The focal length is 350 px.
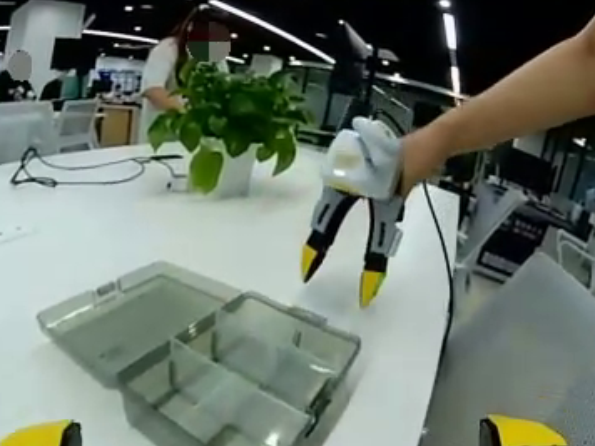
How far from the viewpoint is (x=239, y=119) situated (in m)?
0.684

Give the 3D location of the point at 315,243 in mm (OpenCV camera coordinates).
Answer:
(21, 23, 416)

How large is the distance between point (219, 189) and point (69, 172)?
1.403 ft

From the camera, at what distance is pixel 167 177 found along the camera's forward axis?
83.9cm

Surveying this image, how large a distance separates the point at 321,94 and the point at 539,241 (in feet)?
12.624

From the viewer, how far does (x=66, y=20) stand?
3.969 meters

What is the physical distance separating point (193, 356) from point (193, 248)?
27.4 cm

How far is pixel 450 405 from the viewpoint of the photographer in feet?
0.906

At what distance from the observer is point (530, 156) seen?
2775 millimetres

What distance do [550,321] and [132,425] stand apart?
352 millimetres

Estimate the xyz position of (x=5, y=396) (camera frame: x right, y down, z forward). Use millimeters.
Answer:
(-221, 123, 173)

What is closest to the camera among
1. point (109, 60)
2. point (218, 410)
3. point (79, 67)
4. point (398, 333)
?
point (218, 410)

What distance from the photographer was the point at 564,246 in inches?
76.33

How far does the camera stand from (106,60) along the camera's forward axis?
4636 millimetres

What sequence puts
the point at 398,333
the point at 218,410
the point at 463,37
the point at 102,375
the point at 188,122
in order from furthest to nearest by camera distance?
the point at 463,37 → the point at 188,122 → the point at 398,333 → the point at 218,410 → the point at 102,375

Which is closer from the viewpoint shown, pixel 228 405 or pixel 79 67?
pixel 228 405

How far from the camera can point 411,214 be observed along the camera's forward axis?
3.230 ft

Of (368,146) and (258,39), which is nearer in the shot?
(368,146)

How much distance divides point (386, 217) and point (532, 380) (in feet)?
0.735

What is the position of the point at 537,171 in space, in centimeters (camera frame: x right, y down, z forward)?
(225.5, -56.3, 274.8)

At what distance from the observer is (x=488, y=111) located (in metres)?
0.334

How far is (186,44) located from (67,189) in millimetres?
1173

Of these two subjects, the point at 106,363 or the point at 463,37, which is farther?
the point at 463,37
